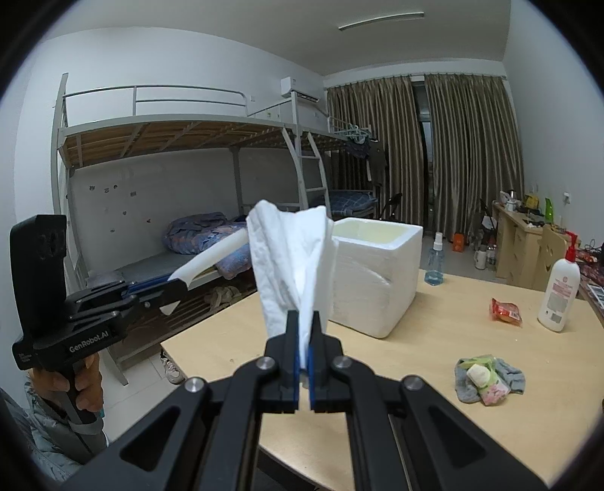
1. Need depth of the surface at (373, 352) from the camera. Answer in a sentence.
The estimated depth of the surface at (373, 352) from the camera is 1.1 ft.
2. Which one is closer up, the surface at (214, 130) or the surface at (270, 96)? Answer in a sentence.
Checking the surface at (214, 130) against the surface at (270, 96), the one with less depth is the surface at (214, 130).
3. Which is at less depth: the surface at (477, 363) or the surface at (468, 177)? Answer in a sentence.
Depth-wise, of the surface at (477, 363) and the surface at (468, 177), the nearer is the surface at (477, 363).
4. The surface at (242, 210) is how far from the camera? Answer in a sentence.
Looking through the camera, the surface at (242, 210) is about 8.9 ft away.
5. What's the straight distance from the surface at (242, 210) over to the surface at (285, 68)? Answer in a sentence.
In the real scene, the surface at (242, 210) and the surface at (285, 68) are separated by 8.1 ft, point to point.
